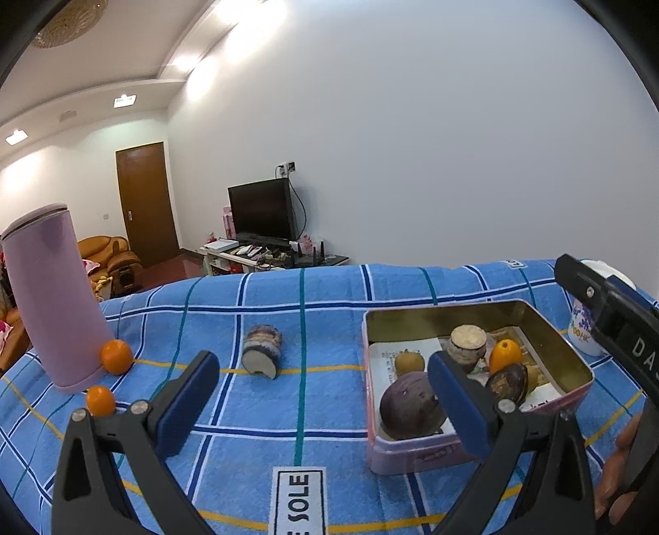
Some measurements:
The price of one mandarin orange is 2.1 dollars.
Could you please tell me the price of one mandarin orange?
2.1 dollars
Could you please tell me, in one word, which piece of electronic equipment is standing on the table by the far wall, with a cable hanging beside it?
Monitor
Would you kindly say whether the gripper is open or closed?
It is open
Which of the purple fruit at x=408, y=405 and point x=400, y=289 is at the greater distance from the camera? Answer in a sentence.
That's point x=400, y=289.
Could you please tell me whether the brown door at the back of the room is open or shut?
It is shut
